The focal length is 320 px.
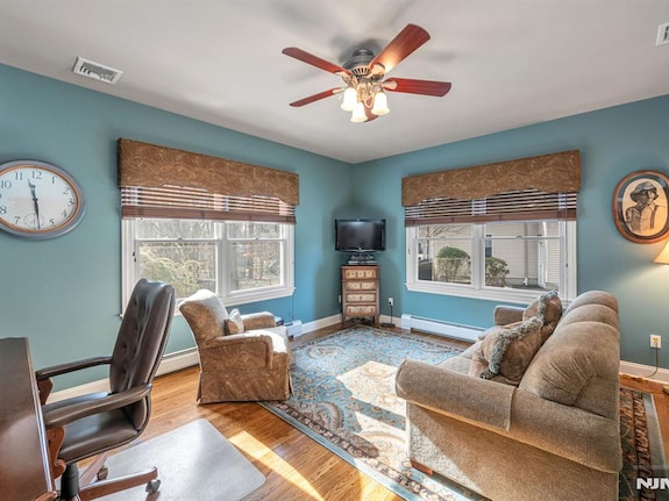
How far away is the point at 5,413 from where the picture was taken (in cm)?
104

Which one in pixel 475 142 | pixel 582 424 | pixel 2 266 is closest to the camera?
pixel 582 424

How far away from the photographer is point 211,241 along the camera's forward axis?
3.64 meters

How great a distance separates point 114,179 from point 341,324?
3392 millimetres

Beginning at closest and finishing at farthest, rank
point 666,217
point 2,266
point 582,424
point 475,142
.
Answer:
point 582,424 < point 2,266 < point 666,217 < point 475,142

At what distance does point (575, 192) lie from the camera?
3.37 meters

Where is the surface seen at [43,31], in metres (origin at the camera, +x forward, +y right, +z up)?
(2.00, -1.81, 1.36)

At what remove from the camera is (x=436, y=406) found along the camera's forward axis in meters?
1.64

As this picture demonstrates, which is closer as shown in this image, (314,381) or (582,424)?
(582,424)

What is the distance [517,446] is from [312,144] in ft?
12.6

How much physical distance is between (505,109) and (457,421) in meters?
2.96

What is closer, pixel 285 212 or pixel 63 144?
pixel 63 144

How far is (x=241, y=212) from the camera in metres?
3.83

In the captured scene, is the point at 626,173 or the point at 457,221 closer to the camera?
the point at 626,173

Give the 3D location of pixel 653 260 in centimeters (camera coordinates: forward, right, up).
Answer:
(299, 297, -10)

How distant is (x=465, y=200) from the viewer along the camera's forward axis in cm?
412

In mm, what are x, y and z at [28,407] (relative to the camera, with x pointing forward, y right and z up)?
(1079, -1025, -526)

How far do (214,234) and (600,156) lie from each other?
4.14m

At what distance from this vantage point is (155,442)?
2.14 m

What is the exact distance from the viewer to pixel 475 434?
5.29 feet

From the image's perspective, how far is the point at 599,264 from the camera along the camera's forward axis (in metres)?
3.28

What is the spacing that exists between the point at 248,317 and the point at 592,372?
271 cm

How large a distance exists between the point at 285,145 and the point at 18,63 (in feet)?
8.46
